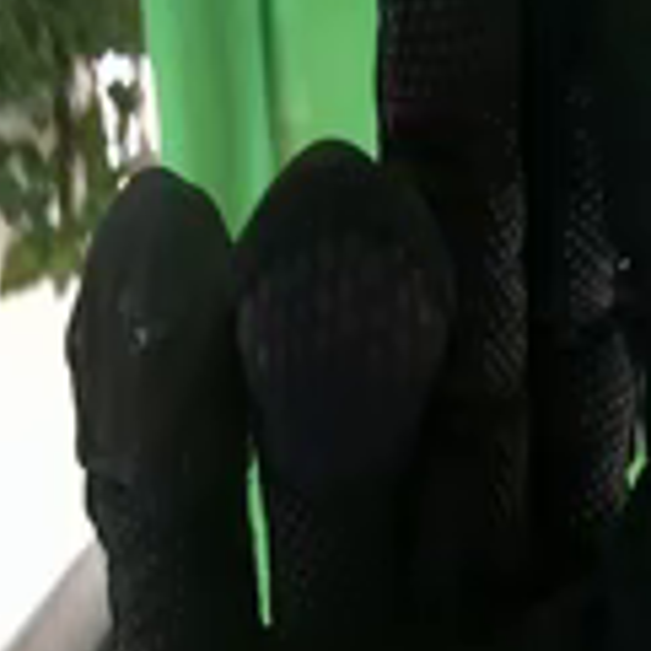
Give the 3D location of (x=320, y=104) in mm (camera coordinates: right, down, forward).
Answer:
(-7, -233, 1138)

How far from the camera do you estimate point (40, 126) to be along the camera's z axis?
2744 millimetres

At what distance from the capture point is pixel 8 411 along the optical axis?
2920 mm

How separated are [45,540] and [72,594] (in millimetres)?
198

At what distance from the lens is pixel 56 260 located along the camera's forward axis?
284.7 centimetres

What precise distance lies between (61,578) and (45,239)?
93.7cm

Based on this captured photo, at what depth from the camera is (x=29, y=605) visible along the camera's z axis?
3.030 meters

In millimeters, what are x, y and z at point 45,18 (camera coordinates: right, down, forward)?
(-1125, -707, 2592)

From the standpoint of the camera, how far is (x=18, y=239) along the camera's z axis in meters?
2.775

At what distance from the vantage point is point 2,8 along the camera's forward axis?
8.496ft

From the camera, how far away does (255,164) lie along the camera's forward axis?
47.70 inches

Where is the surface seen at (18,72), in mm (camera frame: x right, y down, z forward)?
(-1249, -591, 2645)

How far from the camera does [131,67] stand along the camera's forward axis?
2749mm

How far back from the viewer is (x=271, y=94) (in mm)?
1171
